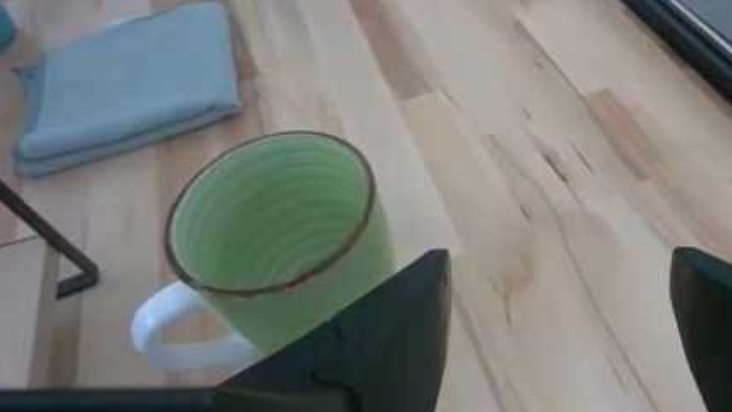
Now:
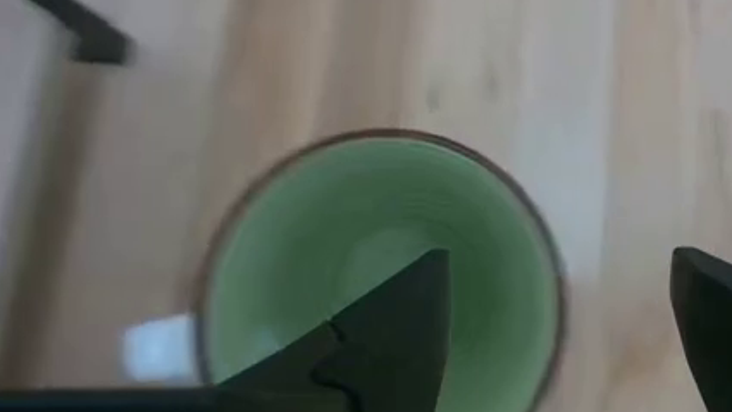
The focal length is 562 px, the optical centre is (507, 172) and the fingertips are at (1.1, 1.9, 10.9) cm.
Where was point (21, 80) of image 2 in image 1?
[31, 285]
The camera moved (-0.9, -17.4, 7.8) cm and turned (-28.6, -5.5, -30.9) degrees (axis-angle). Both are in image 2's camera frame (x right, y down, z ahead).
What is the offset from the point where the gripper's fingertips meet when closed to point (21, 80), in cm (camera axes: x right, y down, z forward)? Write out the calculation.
Same point in image 1: (31, 285)
Lens distortion: small
With the camera's turn undone = (31, 285) rotated by (28.6, 5.5, 30.9) degrees = (145, -257)
Parallax in y = -257 - 80 = -337 px
Pixels from centre = -257 - 172 = -429 px
Depth = (focal length * move down - pixels from centre * move ahead) / parallax = (562 * (-17.4) - (-429) * 7.8) / (-337) = (-9778.8 - (-3346.2)) / (-337) = -6432.6 / (-337) = 19.1 cm
Right of the camera ≈ -16.8 cm
Down from the camera ≈ -3.2 cm
From the fingertips = (right, down, depth) - fingertips = (-16.8, -3.2, 19.1) - (1.1, 1.9, 10.9) = (-17.9, -5.1, 8.2) cm
If I closed now, would that point be between the fingertips? no
